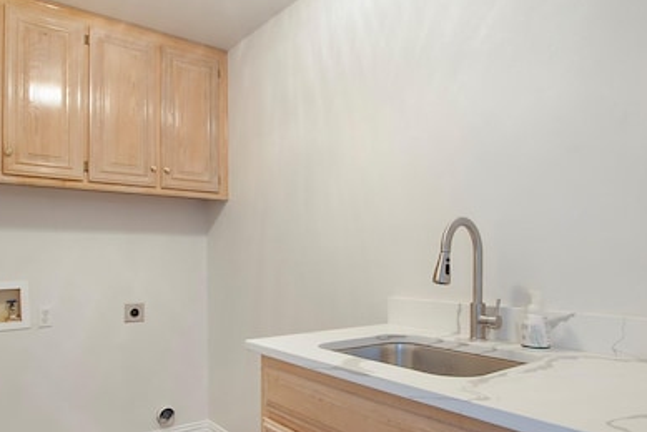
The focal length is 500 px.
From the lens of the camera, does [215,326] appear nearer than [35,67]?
No

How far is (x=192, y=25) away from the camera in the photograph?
9.00 feet

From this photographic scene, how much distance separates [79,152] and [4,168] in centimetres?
34

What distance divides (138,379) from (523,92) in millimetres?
2554

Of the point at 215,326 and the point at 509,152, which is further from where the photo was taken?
the point at 215,326

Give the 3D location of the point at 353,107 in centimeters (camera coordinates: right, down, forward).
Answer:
(12, -45, 211)

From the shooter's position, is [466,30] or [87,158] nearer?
[466,30]

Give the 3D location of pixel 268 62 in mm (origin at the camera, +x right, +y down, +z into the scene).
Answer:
(-290, -801, 2680)

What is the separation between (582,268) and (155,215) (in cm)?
241

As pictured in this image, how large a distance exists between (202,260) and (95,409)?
1.06 metres

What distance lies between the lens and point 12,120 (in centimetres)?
235

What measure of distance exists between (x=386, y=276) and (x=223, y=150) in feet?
4.92

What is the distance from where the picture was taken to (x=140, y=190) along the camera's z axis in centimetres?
270

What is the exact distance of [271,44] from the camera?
266 centimetres

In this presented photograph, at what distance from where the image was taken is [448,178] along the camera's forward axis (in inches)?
67.2

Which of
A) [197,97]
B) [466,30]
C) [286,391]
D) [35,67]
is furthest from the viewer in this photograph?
[197,97]

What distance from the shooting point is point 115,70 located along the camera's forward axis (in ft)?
8.74

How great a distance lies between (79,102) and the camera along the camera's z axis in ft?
8.33

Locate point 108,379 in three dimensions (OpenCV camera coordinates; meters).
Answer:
(-1.23, 0.94, 2.77)

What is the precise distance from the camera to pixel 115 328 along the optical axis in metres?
2.82

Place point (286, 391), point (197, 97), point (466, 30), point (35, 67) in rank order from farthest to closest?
point (197, 97) → point (35, 67) → point (466, 30) → point (286, 391)

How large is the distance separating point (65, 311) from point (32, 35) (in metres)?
1.41

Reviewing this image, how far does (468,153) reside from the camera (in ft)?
5.42
